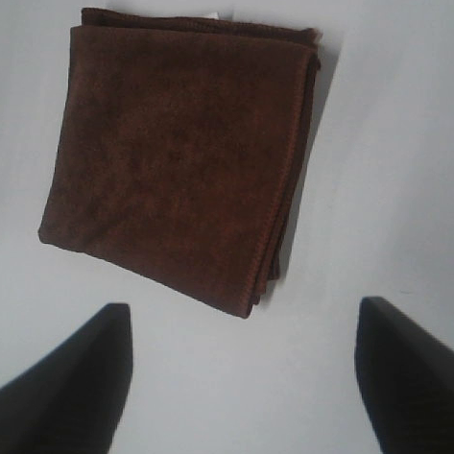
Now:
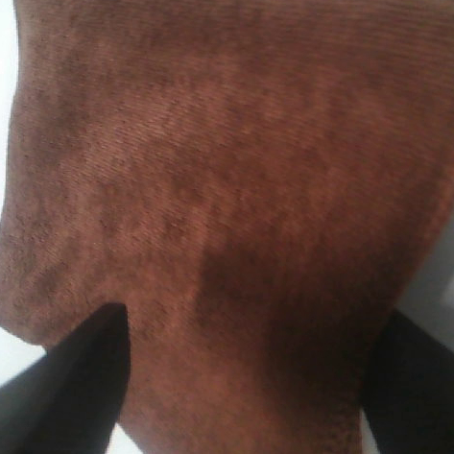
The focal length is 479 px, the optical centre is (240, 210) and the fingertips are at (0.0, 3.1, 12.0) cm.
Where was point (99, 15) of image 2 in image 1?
[134, 55]
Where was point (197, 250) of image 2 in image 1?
[187, 165]
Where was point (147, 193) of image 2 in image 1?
[158, 142]
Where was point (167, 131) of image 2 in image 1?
[170, 109]
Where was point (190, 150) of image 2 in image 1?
[183, 116]
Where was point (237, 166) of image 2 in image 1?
[207, 119]
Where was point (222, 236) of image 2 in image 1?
[201, 154]
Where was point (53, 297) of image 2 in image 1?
[96, 215]
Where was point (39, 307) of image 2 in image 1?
[87, 224]
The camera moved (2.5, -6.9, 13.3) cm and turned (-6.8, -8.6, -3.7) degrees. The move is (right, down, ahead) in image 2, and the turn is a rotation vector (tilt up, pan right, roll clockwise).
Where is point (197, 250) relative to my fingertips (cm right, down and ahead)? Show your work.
Match in image 1: (187, 165)
Lens distortion: small
Corrected for the turn = (187, 165) rotated by (6.8, 8.6, 3.7) degrees = (264, 106)
Parallax in y = 106 − 250 = -144 px
Pixels from centre = 106 − 210 = -104 px
Depth = (focal length × move down − pixels from centre × move ahead) ÷ parallax = (479 × (-6.9) − (-104) × 13.3) ÷ (-144) = (-3305.1 − (-1383.2)) ÷ (-144) = -1921.9 ÷ (-144) = 13.3 cm
Right of the camera = (x − centre x) × depth ÷ focal length = (197 − 240) × 13.3 ÷ 479 = -1.2 cm
Down from the camera = (y − centre y) × depth ÷ focal length = (250 − 210) × 13.3 ÷ 479 = 1.1 cm
Offset = (right, down, depth) − fingertips = (-1.2, 1.1, 13.3) − (0.0, 3.1, 12.0) = (-1.2, -2.0, 1.3) cm
Between the fingers? no
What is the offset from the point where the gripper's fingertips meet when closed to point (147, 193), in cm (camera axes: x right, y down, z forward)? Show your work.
Match in image 1: (158, 142)
Lens distortion: small
Corrected for the turn = (158, 142) rotated by (6.8, 8.6, 3.7) degrees = (236, 81)
Parallax in y = 81 − 193 = -112 px
Pixels from centre = 81 − 210 = -129 px
Depth = (focal length × move down − pixels from centre × move ahead) ÷ parallax = (479 × (-6.9) − (-129) × 13.3) ÷ (-112) = (-3305.1 − (-1715.7)) ÷ (-112) = -1589.4 ÷ (-112) = 14.2 cm
Right of the camera = (x − centre x) × depth ÷ focal length = (147 − 240) × 14.2 ÷ 479 = -2.8 cm
Down from the camera = (y − centre y) × depth ÷ focal length = (193 − 210) × 14.2 ÷ 479 = -0.5 cm
Offset = (right, down, depth) − fingertips = (-2.8, -0.5, 14.2) − (0.0, 3.1, 12.0) = (-2.8, -3.6, 2.2) cm
Between the fingers? no
